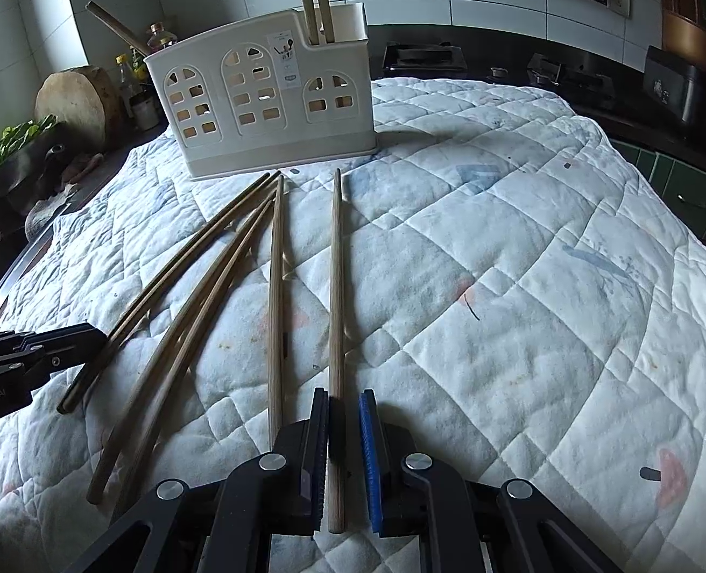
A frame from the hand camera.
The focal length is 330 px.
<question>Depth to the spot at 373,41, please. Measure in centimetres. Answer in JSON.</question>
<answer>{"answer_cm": 84.4}</answer>
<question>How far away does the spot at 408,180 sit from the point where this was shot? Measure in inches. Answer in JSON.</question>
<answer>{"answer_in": 9.5}</answer>
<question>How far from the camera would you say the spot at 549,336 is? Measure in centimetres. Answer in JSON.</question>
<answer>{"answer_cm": 13.6}</answer>
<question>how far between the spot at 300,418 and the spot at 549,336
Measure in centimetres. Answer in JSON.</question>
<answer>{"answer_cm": 11.9}</answer>
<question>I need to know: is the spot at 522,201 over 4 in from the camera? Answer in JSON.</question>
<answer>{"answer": true}</answer>
